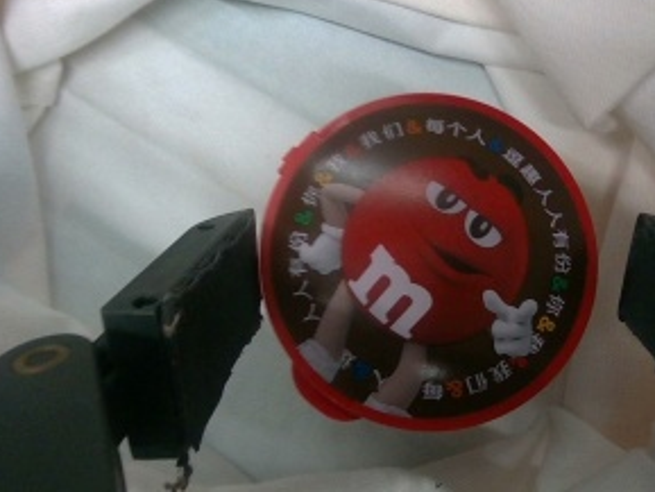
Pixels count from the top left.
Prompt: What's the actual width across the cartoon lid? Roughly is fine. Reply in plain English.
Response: The cartoon lid: about 6 centimetres.

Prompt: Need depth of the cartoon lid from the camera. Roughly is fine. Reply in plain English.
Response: 9 centimetres from the camera.

